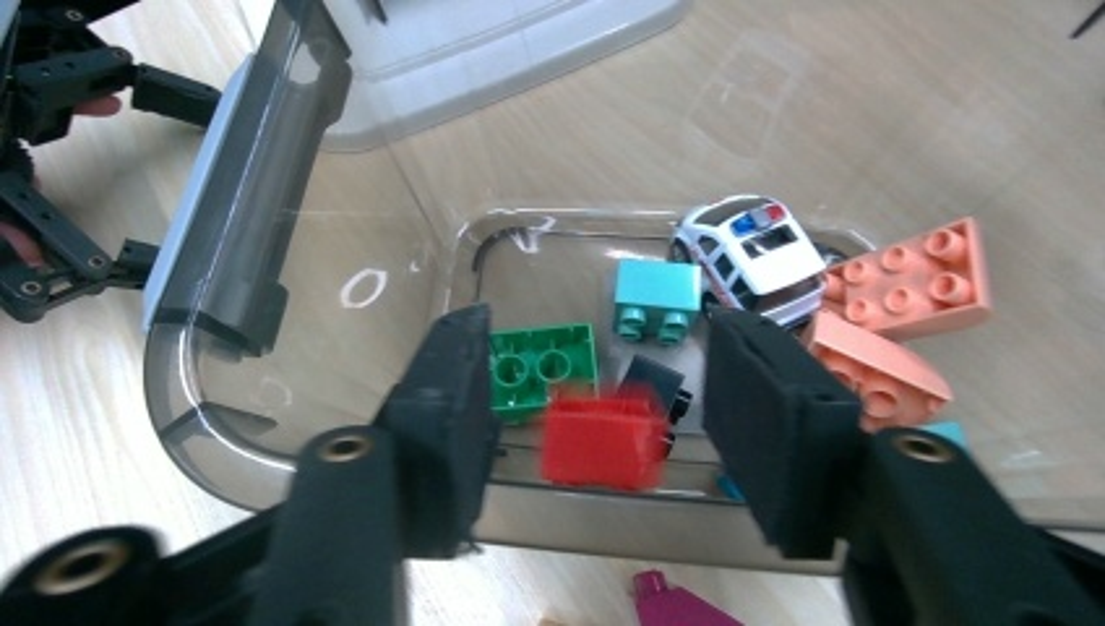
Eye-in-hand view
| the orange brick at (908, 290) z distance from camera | 19.7 cm. |
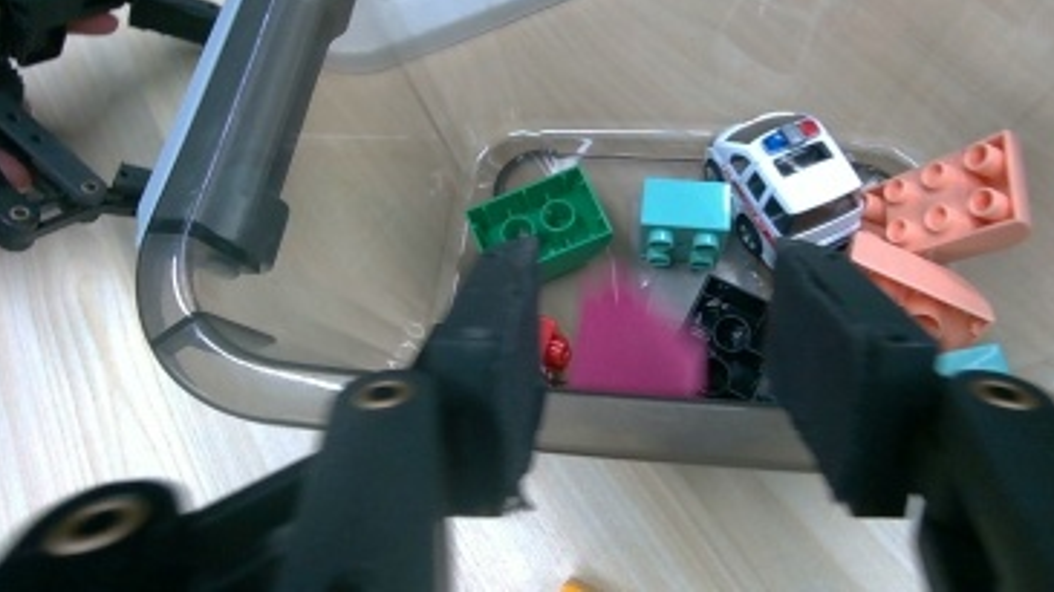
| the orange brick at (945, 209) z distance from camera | 20.8 cm. |
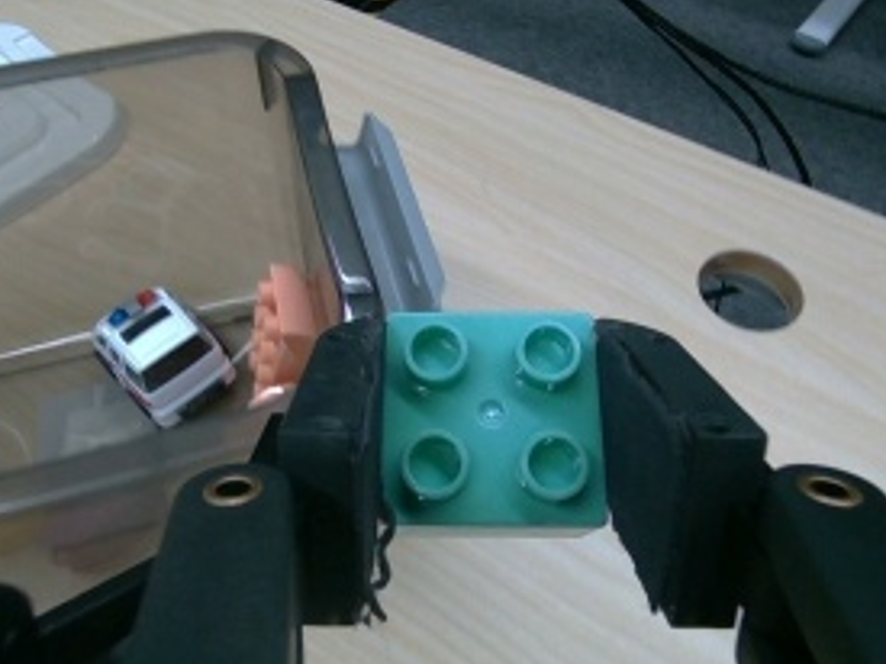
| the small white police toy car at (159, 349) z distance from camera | 27.4 cm. |
